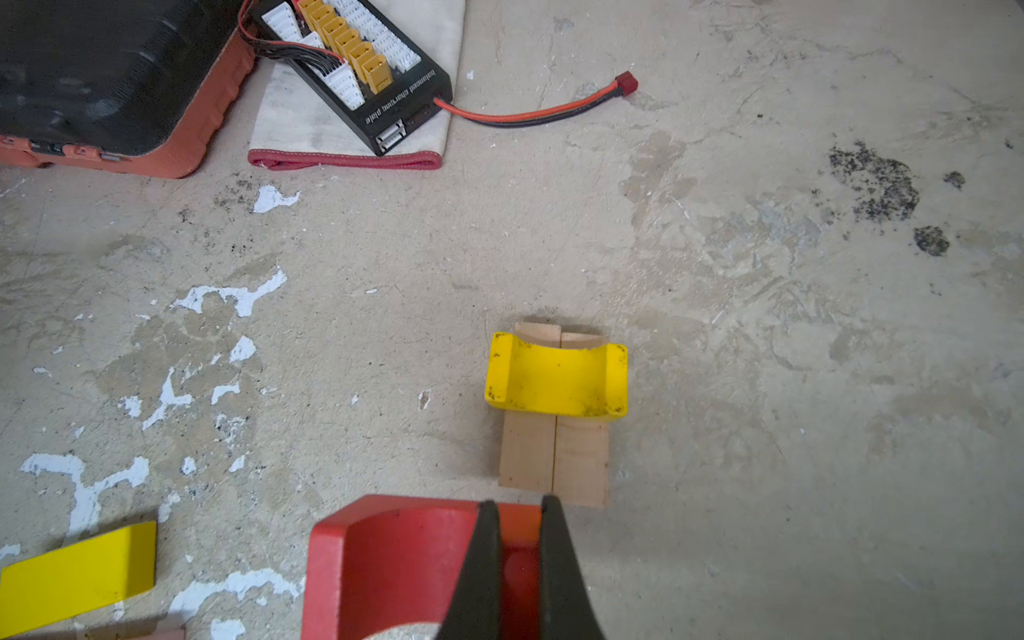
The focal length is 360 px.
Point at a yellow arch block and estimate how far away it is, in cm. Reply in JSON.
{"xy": [538, 378], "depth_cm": 16.0}
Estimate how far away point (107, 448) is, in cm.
19.4
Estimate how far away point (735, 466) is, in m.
0.175
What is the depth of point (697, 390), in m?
0.188
